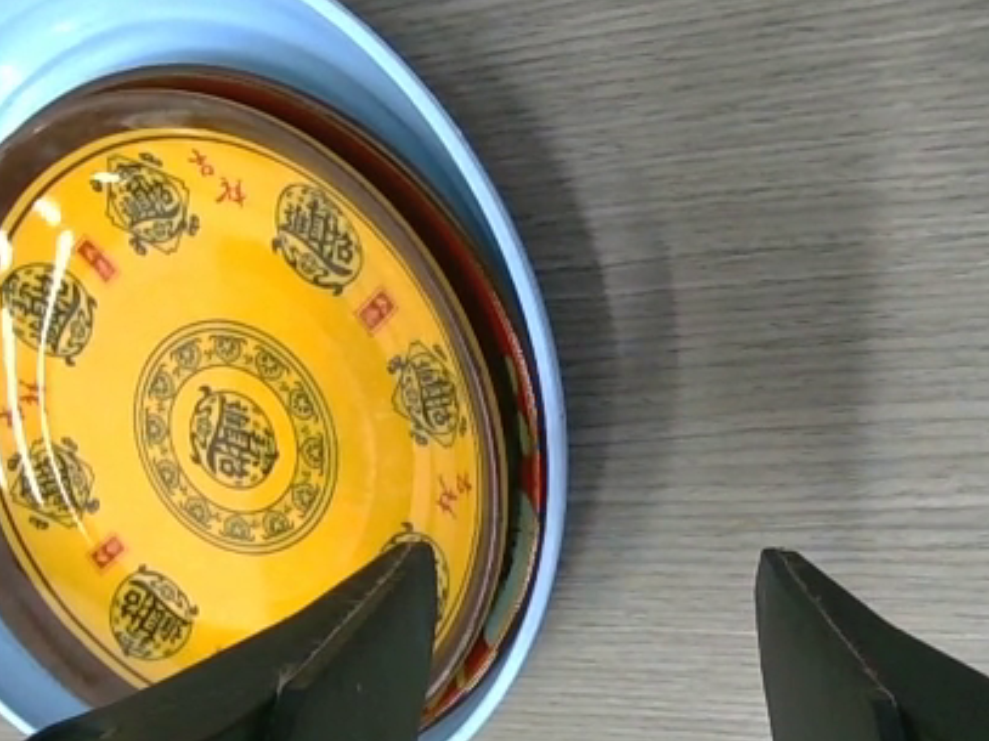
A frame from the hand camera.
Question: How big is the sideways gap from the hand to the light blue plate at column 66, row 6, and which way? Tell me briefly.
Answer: From here, 4.4 inches left.

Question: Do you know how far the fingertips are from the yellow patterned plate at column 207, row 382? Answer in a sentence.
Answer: I'd put it at 4.5 inches.

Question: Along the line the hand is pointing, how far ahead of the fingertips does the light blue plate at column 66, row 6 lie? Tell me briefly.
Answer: Approx. 4.6 inches.

